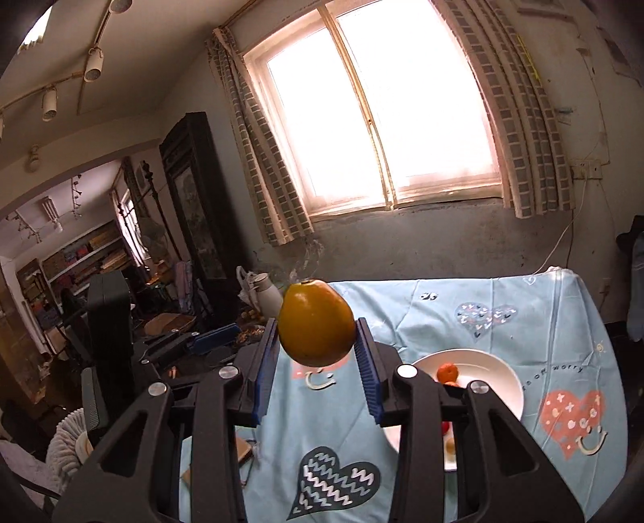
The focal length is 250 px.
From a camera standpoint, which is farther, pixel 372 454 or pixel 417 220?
pixel 417 220

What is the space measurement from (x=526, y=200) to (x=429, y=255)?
583 mm

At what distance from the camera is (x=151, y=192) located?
6.937 feet

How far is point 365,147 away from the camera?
1.09 metres

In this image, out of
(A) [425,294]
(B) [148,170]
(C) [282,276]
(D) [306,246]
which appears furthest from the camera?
(B) [148,170]

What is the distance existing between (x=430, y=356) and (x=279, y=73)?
1.54 metres

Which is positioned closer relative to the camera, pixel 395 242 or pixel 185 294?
pixel 395 242

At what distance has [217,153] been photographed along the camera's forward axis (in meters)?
1.54

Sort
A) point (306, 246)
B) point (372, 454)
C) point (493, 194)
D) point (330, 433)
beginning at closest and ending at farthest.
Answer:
point (372, 454), point (330, 433), point (493, 194), point (306, 246)

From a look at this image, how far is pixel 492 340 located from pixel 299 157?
1.32 meters

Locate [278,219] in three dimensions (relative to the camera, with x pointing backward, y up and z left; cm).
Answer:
(-127.2, 22.9, 21.2)

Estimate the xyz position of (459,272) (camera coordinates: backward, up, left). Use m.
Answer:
(-1.100, -0.049, -0.702)

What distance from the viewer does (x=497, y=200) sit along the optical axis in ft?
2.78

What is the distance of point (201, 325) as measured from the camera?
1.96 meters

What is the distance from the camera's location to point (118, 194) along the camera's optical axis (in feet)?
10.04

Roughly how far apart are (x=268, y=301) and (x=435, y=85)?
1.30 meters

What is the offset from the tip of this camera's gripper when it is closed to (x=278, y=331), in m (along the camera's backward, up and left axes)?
(0.015, 0.003, 0.020)

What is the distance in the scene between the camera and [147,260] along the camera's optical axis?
299.8 cm

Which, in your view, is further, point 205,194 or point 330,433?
point 205,194

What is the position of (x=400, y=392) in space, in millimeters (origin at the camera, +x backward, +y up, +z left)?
(-71, -43, -27)

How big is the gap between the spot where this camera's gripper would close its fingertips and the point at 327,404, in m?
0.41

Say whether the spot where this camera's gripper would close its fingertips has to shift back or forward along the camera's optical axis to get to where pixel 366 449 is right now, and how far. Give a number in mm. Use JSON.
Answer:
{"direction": "forward", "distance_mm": 202}

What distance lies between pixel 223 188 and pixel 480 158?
1.58 metres

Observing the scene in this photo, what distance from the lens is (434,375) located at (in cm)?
41.3

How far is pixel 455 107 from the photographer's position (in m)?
0.79

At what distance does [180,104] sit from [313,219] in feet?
5.14

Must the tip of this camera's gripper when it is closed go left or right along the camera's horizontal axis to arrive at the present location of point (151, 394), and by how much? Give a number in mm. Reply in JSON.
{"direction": "left", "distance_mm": 56}
